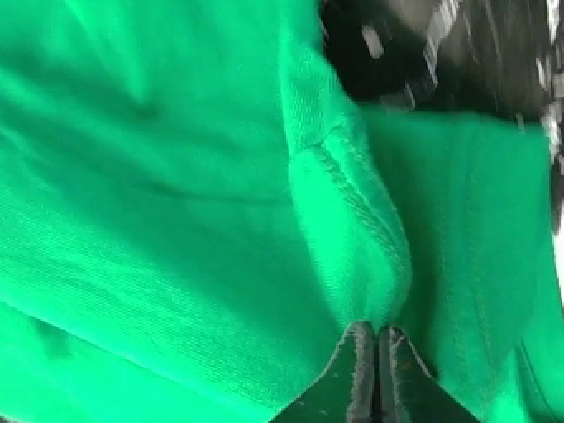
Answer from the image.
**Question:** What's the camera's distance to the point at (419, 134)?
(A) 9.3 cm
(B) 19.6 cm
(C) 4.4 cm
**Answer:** B

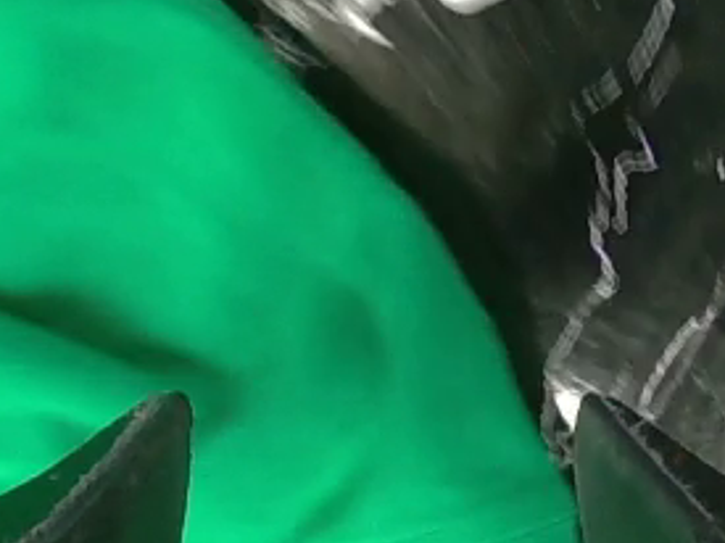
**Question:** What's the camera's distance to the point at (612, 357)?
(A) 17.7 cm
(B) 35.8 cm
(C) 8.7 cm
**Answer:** A

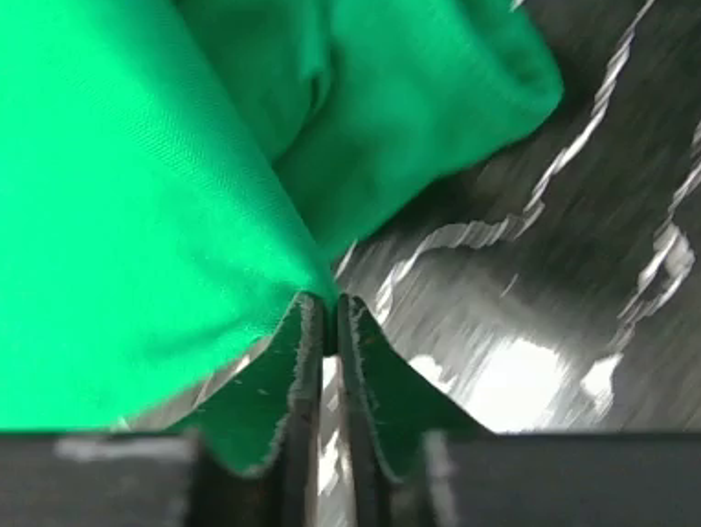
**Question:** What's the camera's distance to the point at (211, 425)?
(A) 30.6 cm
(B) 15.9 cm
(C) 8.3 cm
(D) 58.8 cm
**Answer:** C

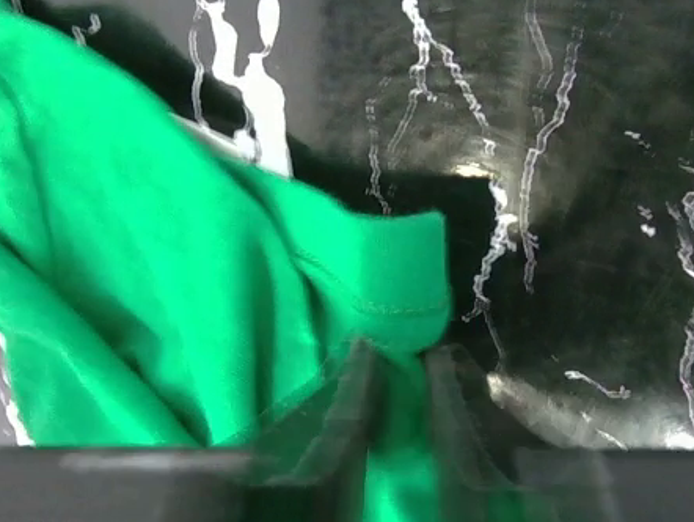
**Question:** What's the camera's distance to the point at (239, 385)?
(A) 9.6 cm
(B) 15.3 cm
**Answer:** B

